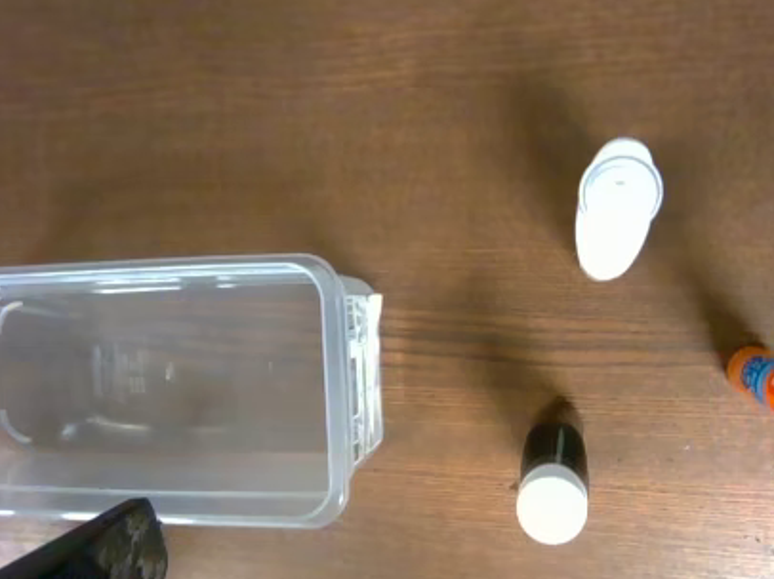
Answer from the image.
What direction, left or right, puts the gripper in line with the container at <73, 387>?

left

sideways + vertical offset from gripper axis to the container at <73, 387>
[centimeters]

left: 27.5 and down: 16.1

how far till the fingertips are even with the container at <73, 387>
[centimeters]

29.6

